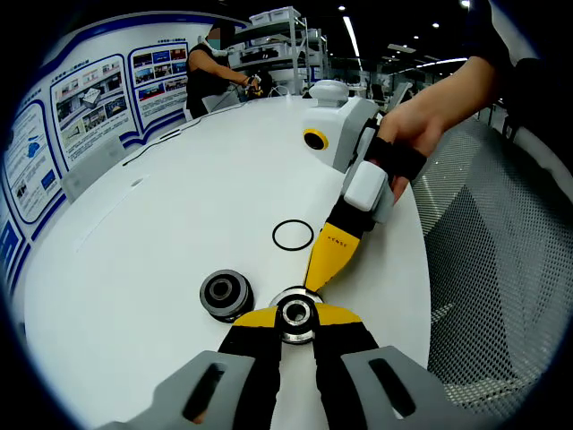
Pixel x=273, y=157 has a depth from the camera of 356 mm.
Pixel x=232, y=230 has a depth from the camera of 211 mm.
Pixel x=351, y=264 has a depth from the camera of 166 mm.
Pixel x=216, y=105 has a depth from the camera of 1257 mm.
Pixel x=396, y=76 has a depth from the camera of 3588 mm.
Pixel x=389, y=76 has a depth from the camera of 3682 mm.
